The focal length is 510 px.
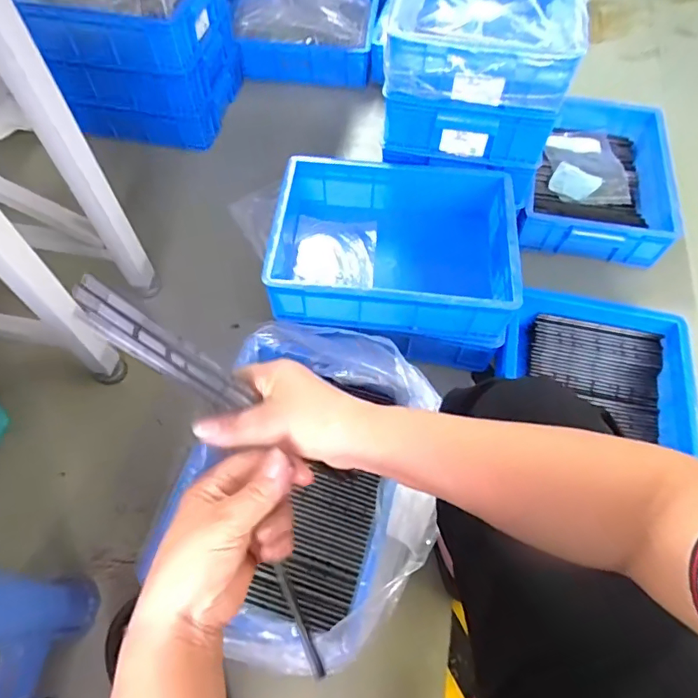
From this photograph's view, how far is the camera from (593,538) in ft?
1.042

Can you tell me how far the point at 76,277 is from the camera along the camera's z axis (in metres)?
1.018

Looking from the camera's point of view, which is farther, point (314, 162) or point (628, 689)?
point (314, 162)

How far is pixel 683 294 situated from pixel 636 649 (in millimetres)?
1032

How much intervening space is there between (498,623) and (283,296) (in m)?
0.571

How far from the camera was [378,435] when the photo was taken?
1.168ft

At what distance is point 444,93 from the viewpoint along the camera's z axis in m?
0.866

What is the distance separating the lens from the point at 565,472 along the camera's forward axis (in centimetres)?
33.1

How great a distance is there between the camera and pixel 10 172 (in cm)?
124.3

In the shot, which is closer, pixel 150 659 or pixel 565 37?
pixel 150 659

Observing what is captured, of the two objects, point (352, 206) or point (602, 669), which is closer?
point (602, 669)

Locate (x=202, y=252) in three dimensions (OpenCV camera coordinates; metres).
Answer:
(-0.491, -0.322, 1.697)

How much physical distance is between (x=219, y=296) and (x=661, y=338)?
1.328 meters

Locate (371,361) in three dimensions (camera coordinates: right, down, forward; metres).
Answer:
(0.037, 0.021, 0.814)

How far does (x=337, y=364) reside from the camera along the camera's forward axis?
0.826 m

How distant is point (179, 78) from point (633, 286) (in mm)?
1140

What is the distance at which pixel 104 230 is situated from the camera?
0.883m

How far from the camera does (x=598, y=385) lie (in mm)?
934

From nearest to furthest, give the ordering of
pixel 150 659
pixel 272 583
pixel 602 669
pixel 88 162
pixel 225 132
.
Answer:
pixel 150 659 < pixel 602 669 < pixel 272 583 < pixel 88 162 < pixel 225 132

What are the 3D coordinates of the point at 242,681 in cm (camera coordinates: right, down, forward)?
(-14.8, 46.5, 71.0)

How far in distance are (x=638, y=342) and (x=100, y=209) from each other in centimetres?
99.1

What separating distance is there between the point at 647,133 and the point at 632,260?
389 millimetres

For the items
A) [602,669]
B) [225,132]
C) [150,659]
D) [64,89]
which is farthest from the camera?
[225,132]
